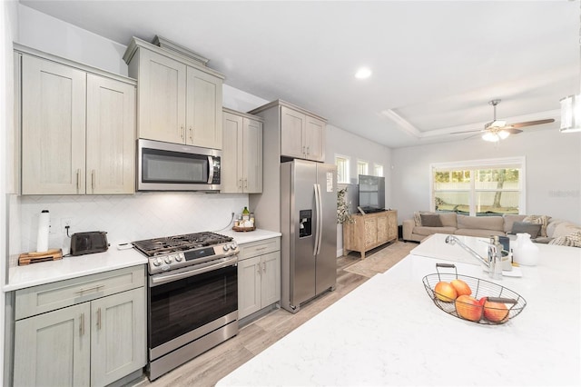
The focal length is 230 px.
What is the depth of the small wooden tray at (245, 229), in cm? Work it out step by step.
Edges: (232, 229), (255, 229)
True size ≈ 28.7 cm
Size in the image = 255 - 232 = 23 px
Depth = focal length × true size / size in the image = 230 × 28.7 / 23 = 287.0 cm
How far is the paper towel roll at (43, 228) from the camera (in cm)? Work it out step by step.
Edges: (45, 209), (42, 252)
True size ≈ 30.5 cm
Size in the image = √((45 - 42)² + (252 - 209)²) = 43 px
Depth = focal length × true size / size in the image = 230 × 30.5 / 43 = 163.1 cm
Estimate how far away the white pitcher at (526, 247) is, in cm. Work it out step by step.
Edges: (526, 233), (526, 266)
True size ≈ 22.1 cm
Size in the image = 266 - 233 = 33 px
Depth = focal length × true size / size in the image = 230 × 22.1 / 33 = 154.0 cm
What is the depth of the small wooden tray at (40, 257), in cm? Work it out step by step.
Edges: (17, 260), (62, 253)
True size ≈ 31.5 cm
Size in the image = √((62 - 17)² + (260 - 253)²) = 46 px
Depth = focal length × true size / size in the image = 230 × 31.5 / 46 = 157.5 cm
